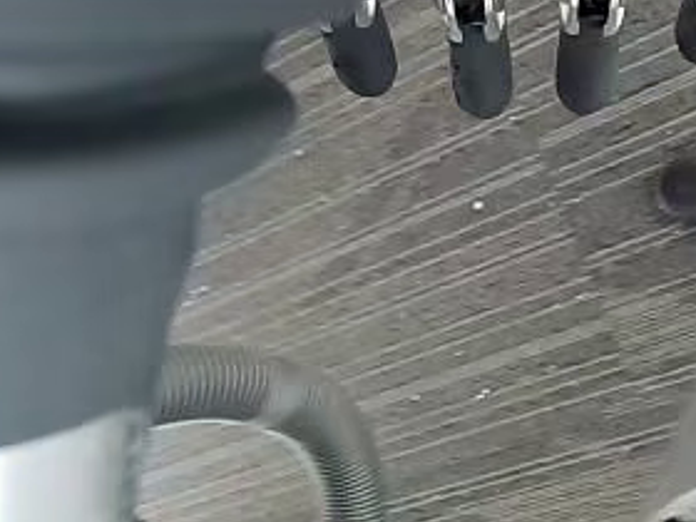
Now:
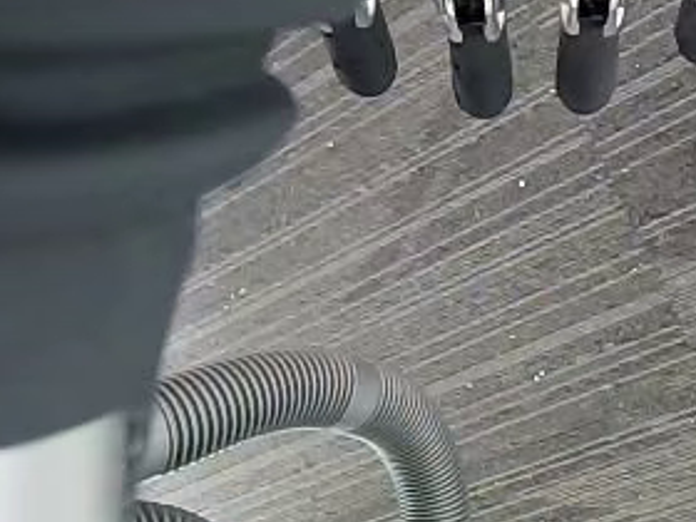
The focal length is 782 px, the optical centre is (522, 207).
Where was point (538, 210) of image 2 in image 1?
[492, 231]
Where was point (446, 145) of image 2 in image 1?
[409, 162]
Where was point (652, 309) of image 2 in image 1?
[594, 336]
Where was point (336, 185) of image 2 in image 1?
[303, 192]
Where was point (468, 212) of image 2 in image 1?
[425, 229]
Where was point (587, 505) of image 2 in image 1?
out of view
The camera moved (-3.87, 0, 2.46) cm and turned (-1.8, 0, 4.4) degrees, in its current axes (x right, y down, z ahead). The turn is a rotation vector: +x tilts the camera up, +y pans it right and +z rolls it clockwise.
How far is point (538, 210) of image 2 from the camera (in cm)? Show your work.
In image 1: (492, 231)
Lens distortion: small
Corrected for the turn = (492, 231) rotated by (1.8, 0, -4.4) degrees = (493, 209)
Shift in x = 493 - 538 = -45 px
Pixels from centre = 493 - 522 = -29 px
Depth = (focal length * move right - pixels from centre * move ahead) / shift = (782 * (-3.87) - (-29) * 2.46) / (-45) = (-3026.34 - (-71.34)) / (-45) = -2955 / (-45) = 65.7 cm
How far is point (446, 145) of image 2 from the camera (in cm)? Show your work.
In image 1: (409, 162)
Lens distortion: small
Corrected for the turn = (409, 162) rotated by (1.8, 0, -4.4) degrees = (405, 146)
Shift in x = 405 - 446 = -41 px
Pixels from centre = 405 - 522 = -117 px
Depth = (focal length * move right - pixels from centre * move ahead) / shift = (782 * (-3.87) - (-117) * 2.46) / (-41) = (-3026.34 - (-287.82)) / (-41) = -2738.52 / (-41) = 66.8 cm
